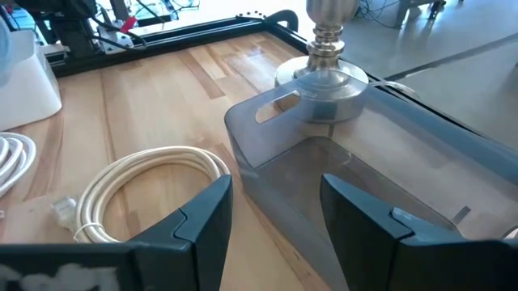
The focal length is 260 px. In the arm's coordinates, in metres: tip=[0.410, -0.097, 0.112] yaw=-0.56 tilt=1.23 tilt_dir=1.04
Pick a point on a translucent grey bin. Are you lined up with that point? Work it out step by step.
Translucent grey bin: pixel (416, 161)
Going straight down, the gripper lands: below the picture
Gap right in the picture ≈ 0.153 m
Gap up in the picture ≈ 0.137 m
Picture right, in the arm's axes = (cos(yaw), sin(yaw)) = (cos(-0.56), sin(-0.56)) = (0.847, -0.531)
Picture up, in the arm's axes = (-sin(yaw), cos(yaw)) = (0.531, 0.847)
Move = gap right × picture right + gap up × picture up = 0.153 × (0.847, -0.531) + 0.137 × (0.531, 0.847) = (0.202, 0.035) m
Target = tip + move = (0.410, -0.097) + (0.202, 0.035) = (0.612, -0.062) m
Length of the move = √(0.202² + 0.035²) = 0.205 m
Lined up (within 0.02 m)? 0.205 ≥ 0.02, so no
